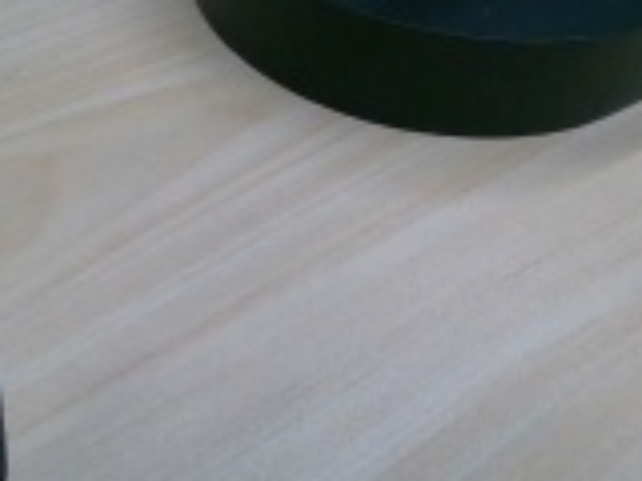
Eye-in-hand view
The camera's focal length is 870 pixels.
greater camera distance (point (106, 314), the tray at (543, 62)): The tray at (543, 62).
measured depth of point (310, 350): 182 millimeters.
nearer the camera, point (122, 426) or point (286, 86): Point (122, 426).
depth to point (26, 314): 181 millimeters.
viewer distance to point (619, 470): 171 millimeters.
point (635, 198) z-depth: 221 millimeters.
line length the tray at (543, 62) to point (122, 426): 131 millimeters.
